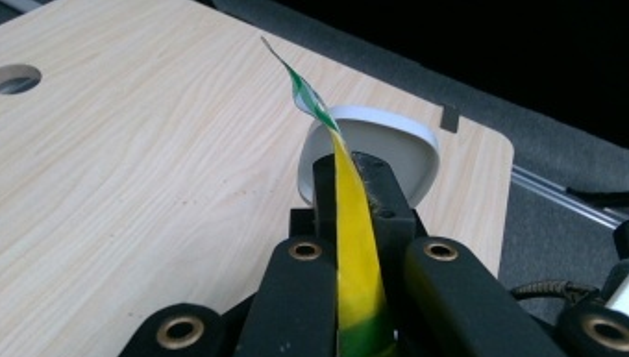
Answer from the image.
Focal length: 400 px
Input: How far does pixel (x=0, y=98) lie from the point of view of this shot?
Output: 39 centimeters
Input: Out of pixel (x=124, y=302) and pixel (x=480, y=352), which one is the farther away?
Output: pixel (x=124, y=302)
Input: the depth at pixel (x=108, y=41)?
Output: 47 centimeters
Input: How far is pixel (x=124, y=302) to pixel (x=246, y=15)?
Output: 158 centimeters
